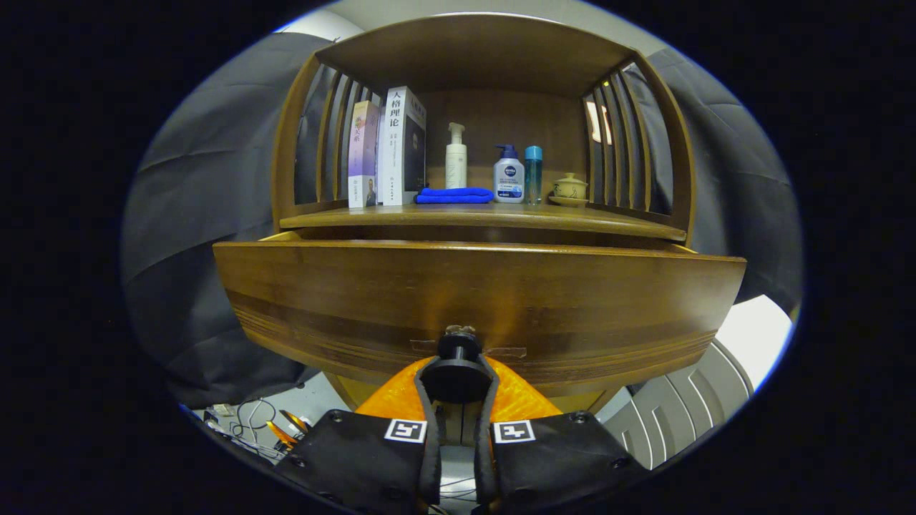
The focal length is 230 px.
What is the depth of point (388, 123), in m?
0.315
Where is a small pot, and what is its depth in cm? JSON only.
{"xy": [567, 187], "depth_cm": 42.2}
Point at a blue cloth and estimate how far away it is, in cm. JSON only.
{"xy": [459, 195], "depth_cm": 39.2}
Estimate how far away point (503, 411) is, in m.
0.073
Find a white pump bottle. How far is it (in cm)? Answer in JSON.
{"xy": [456, 151], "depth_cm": 41.4}
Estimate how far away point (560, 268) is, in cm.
11.4
